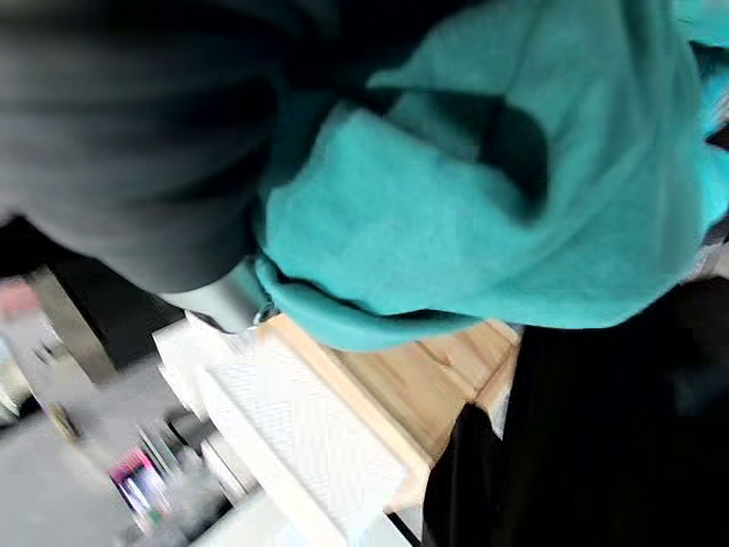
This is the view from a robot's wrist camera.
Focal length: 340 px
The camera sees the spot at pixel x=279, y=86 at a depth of 2.6 inches.
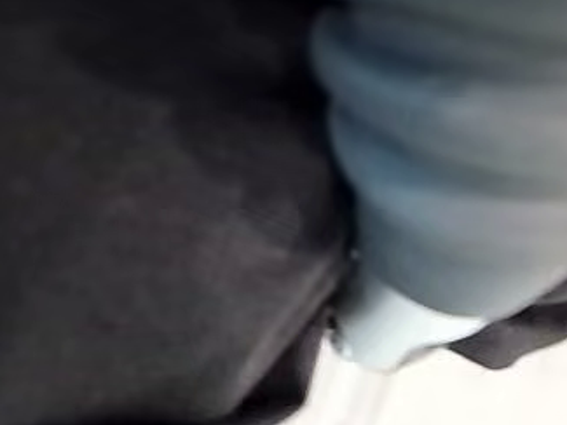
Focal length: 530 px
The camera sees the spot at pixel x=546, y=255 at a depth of 3.4 inches.
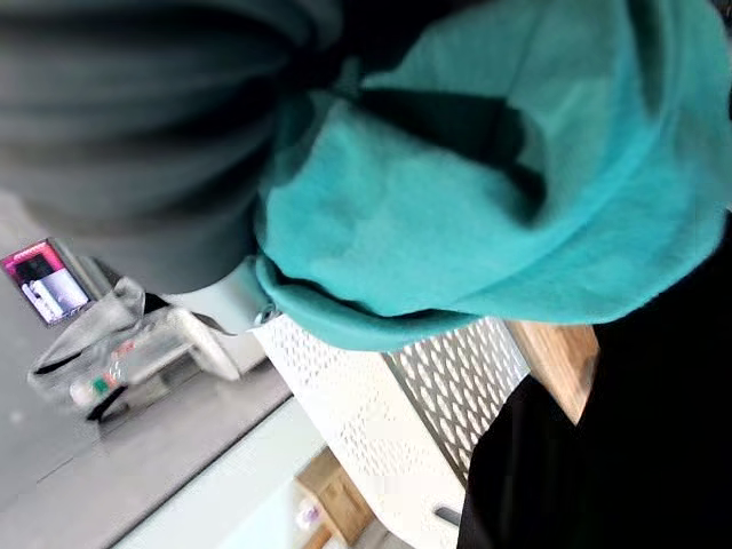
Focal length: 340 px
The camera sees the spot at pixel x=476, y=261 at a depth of 2.8 inches.
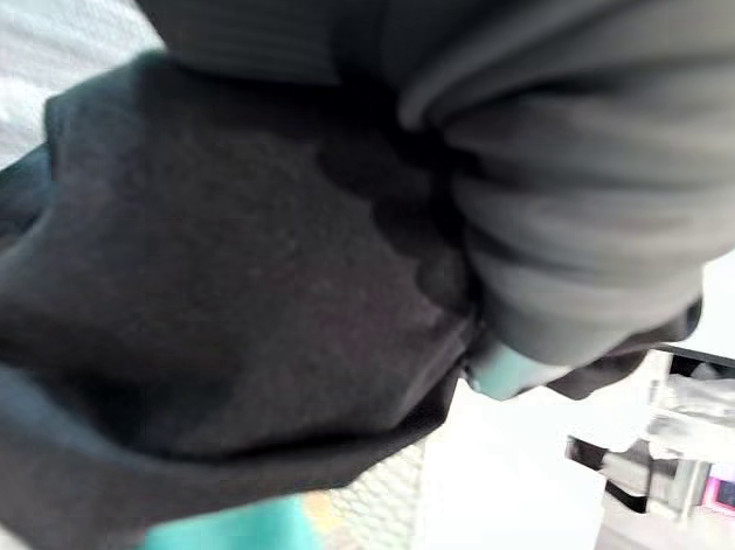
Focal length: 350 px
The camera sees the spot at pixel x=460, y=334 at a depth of 3.8 inches.
